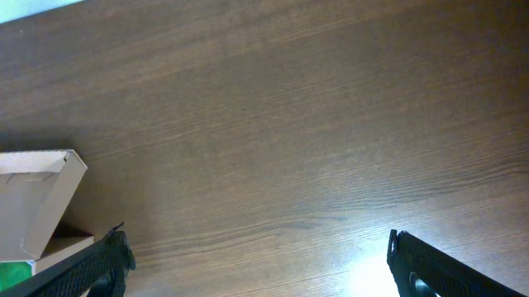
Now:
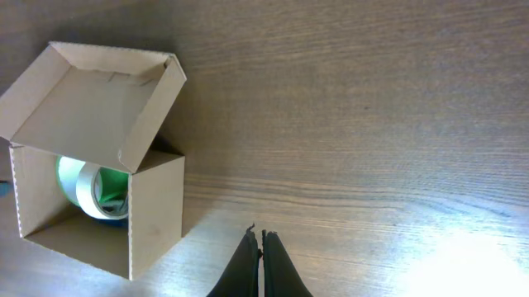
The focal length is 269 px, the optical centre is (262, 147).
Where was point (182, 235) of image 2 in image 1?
out of view
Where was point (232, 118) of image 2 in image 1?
[133, 193]
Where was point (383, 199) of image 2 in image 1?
[263, 230]
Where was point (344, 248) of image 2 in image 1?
[246, 280]
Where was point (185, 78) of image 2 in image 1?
[86, 167]
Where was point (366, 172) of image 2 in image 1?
[246, 212]
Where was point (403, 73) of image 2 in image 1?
[252, 136]
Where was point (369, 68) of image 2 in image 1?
[229, 137]
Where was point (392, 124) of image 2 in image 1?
[254, 173]
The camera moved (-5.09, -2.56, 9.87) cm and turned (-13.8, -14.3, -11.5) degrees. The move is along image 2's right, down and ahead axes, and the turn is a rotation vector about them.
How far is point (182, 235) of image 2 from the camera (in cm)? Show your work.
Match in image 1: out of view, so can't triangulate
Estimated depth ≈ 40.3 cm
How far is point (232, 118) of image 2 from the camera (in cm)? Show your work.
Match in image 1: (133, 193)
Lens distortion: small
Corrected for the turn = (133, 193) rotated by (13.8, 14.3, 11.5) degrees = (208, 109)
Disparity in x = 208 - 232 = -24 px
Pixels from centre = 208 - 262 = -54 px
Depth = (focal length × move right - pixels from centre × move ahead) / disparity = (269 × (-5.09) - (-54) × 9.87) / (-24) = (-1369.21 - (-532.98)) / (-24) = -836.23 / (-24) = 34.8 cm
